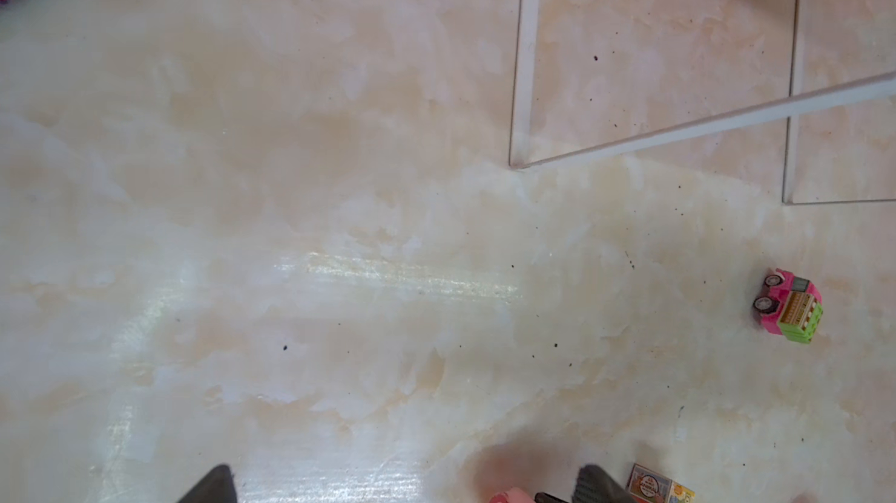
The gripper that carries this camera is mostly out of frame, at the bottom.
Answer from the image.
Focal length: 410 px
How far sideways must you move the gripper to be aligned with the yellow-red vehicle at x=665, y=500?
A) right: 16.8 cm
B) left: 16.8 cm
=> A) right: 16.8 cm
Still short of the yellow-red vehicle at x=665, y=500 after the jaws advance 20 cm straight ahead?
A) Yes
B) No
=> B) No
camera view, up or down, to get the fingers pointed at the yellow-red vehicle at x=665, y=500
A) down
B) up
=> A) down
